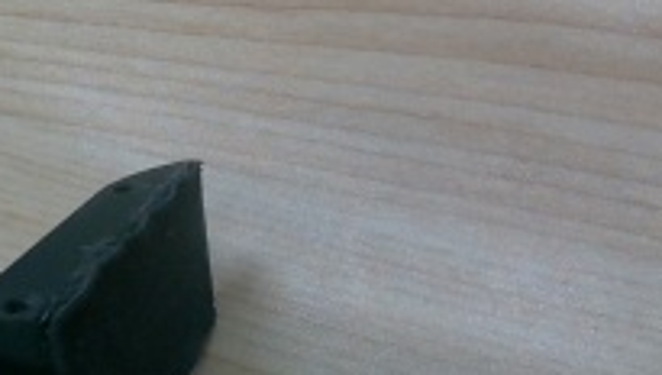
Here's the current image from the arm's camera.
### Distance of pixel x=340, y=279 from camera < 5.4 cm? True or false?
false

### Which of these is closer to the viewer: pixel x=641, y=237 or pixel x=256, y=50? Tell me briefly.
Of pixel x=641, y=237 and pixel x=256, y=50, nearest the camera position is pixel x=641, y=237.

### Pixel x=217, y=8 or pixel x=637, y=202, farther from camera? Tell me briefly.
When pixel x=217, y=8 and pixel x=637, y=202 are compared by camera distance, the farther is pixel x=217, y=8.

